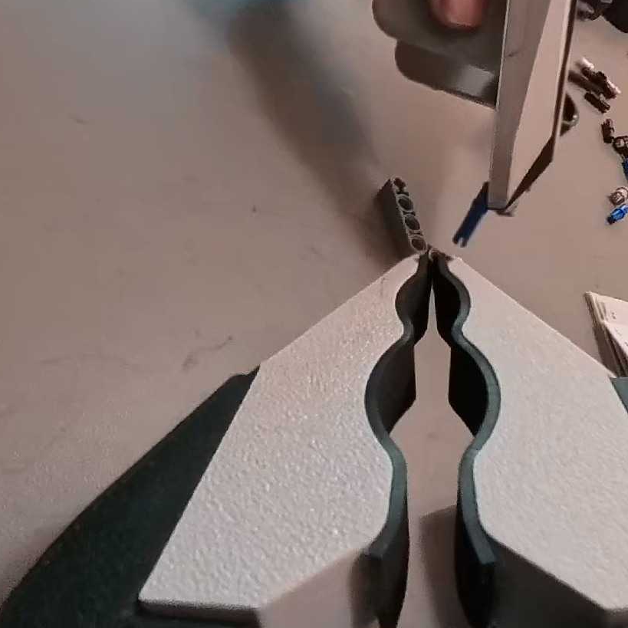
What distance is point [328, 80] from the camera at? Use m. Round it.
The depth is 0.23m.
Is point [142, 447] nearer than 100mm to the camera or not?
No
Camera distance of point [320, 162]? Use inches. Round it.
8in, roughly.
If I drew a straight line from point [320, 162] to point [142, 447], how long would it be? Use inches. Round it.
That's roughly 4in.
